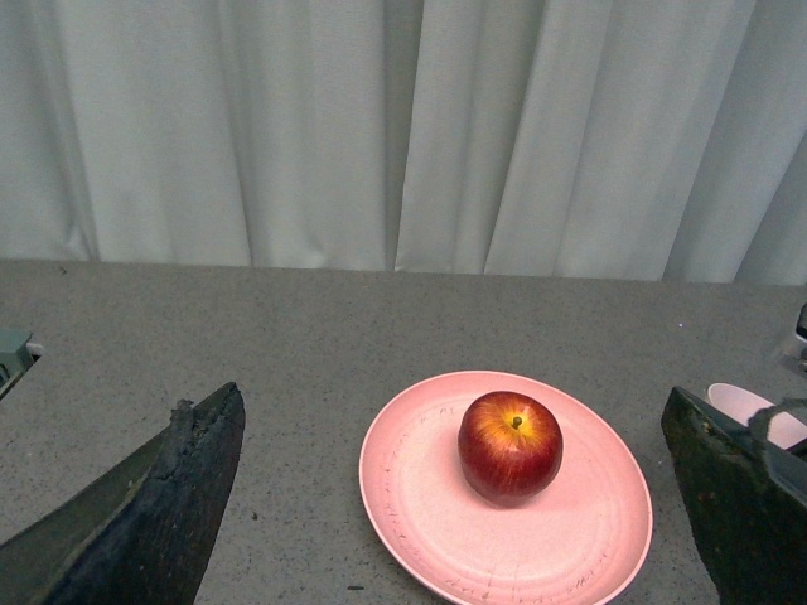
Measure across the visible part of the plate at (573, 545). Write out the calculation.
Physical size ≈ 22.2 cm
Edges: (361, 487), (646, 487)
Apparent size = 646 − 361 = 285 px
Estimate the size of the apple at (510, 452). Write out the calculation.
Physical size ≈ 8.3 cm
Edges: (510, 392), (510, 504)
Apparent size = 504 − 392 = 112 px
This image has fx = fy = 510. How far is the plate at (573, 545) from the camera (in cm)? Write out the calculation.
Distance from the camera = focal length × physical size ÷ apparent size = 510 × 22.2 ÷ 285 = 39.7 cm
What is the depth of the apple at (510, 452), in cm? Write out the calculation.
Distance from the camera = focal length × physical size ÷ apparent size = 510 × 8.3 ÷ 112 = 37.8 cm
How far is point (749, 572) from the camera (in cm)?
7.7
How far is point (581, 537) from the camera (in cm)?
37.4
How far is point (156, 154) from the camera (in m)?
0.61
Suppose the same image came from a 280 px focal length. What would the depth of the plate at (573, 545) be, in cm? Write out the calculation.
Distance from the camera = focal length × physical size ÷ apparent size = 280 × 22.2 ÷ 285 = 21.8 cm
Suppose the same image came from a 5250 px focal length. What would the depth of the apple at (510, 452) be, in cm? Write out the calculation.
Distance from the camera = focal length × physical size ÷ apparent size = 5250 × 8.3 ÷ 112 = 389.1 cm
